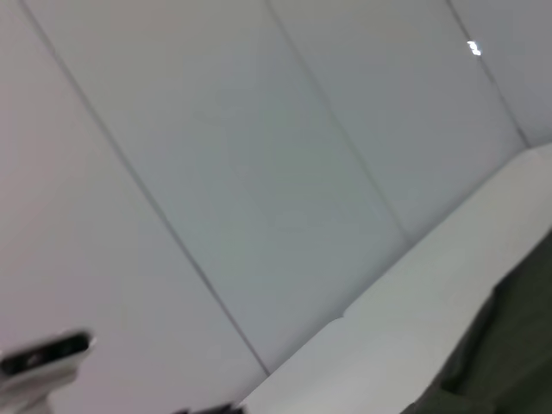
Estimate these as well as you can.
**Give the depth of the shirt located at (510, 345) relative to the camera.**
I'd say 55.4 cm.

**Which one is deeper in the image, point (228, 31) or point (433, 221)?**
Point (433, 221) sits farther back.

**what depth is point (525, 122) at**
114.1 cm, roughly.

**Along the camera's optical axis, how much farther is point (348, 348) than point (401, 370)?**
14.7 cm farther.

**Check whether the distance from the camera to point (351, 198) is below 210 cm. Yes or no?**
Yes.

